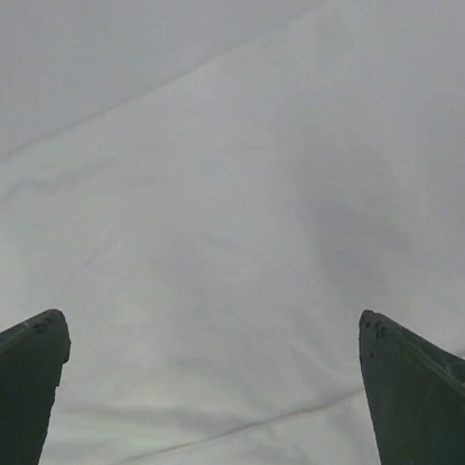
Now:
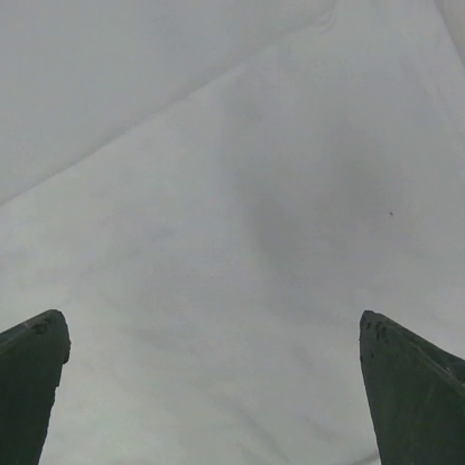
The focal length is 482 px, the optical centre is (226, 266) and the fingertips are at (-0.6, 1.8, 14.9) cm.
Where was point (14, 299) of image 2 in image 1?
[99, 201]
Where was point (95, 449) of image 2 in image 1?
[155, 344]
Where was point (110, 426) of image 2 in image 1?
[171, 323]
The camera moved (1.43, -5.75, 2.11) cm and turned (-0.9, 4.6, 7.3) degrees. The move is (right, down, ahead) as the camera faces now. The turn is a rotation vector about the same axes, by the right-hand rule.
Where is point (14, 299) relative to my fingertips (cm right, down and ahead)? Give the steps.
In image 1: (99, 201)
Lens distortion: small
Without the rotation = (99, 201) rotated by (0.9, -4.6, -7.3) degrees = (48, 211)
Shift in y = 211 - 299 = -88 px
Pixels from centre = 211 - 266 = -55 px
Depth = (focal length * move down - pixels from centre * move ahead) / shift = (482 * (-5.75) - (-55) * 2.11) / (-88) = (-2771.5 - (-116.05)) / (-88) = -2655.45 / (-88) = 30.2 cm
Right of the camera: about -13.4 cm
Down from the camera: about 2.1 cm
Offset = (right, down, depth) - fingertips = (-13.4, 2.1, 30.2) - (-0.6, 1.8, 14.9) = (-12.8, 0.3, 15.3) cm
Would the fingertips close on that exact spot? no
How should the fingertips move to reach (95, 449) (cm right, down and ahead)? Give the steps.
In image 1: (155, 344)
Lens distortion: small
Without the rotation = (155, 344) rotated by (0.9, -4.6, -7.3) degrees = (125, 348)
Shift in y = 348 - 449 = -101 px
Pixels from centre = 348 - 266 = 82 px
Depth = (focal length * move down - pixels from centre * move ahead) / shift = (482 * (-5.75) - 82 * 2.11) / (-101) = (-2771.5 - 173.02) / (-101) = -2944.52 / (-101) = 29.2 cm
Right of the camera: about -8.0 cm
Down from the camera: about 11.2 cm
Offset = (right, down, depth) - fingertips = (-8.0, 11.2, 29.2) - (-0.6, 1.8, 14.9) = (-7.4, 9.4, 14.3) cm
Would the fingertips close on that exact spot? no
